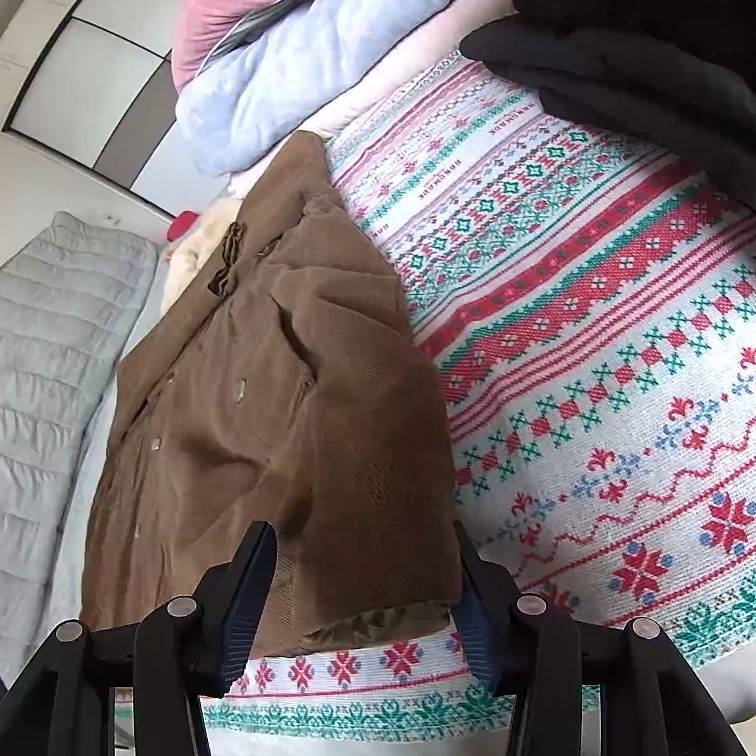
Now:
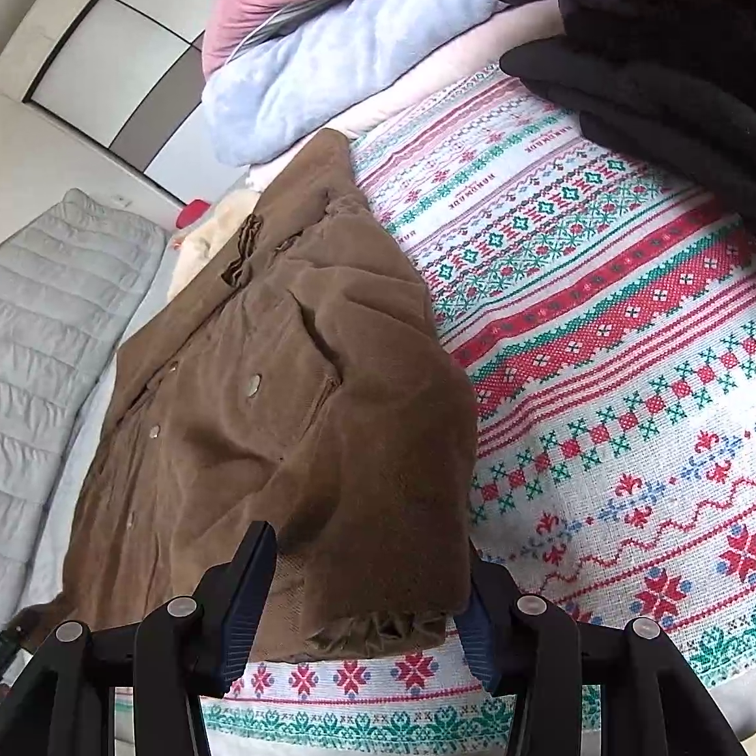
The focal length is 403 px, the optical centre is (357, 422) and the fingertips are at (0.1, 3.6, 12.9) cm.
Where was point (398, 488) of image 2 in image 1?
[376, 484]
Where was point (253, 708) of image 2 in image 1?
[258, 704]
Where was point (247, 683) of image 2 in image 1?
[251, 680]
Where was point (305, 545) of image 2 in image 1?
[291, 545]
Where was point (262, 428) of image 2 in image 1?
[249, 432]
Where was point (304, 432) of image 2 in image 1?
[286, 433]
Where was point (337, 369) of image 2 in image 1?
[312, 369]
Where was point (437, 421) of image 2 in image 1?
[410, 415]
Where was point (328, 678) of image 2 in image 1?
[323, 669]
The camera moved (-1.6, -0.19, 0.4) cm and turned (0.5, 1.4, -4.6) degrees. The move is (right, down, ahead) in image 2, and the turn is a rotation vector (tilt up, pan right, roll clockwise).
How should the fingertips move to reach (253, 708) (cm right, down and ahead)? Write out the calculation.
Match in image 1: (258, 704)
Lens distortion: too large to triangulate
Estimated depth ≈ 16.9 cm
Right of the camera ≈ -5.5 cm
Down from the camera ≈ 15.2 cm
Offset = (right, down, depth) - fingertips = (-5.5, 15.2, 16.9) - (0.1, 3.6, 12.9) = (-5.6, 11.6, 4.0) cm
Would the fingertips close on that exact spot? no
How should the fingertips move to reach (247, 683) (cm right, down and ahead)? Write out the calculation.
Match in image 1: (251, 680)
Lens distortion: too large to triangulate
Estimated depth ≈ 17.9 cm
Right of the camera ≈ -6.0 cm
Down from the camera ≈ 14.2 cm
Offset = (right, down, depth) - fingertips = (-6.0, 14.2, 17.9) - (0.1, 3.6, 12.9) = (-6.1, 10.6, 5.0) cm
Would the fingertips close on that exact spot? no
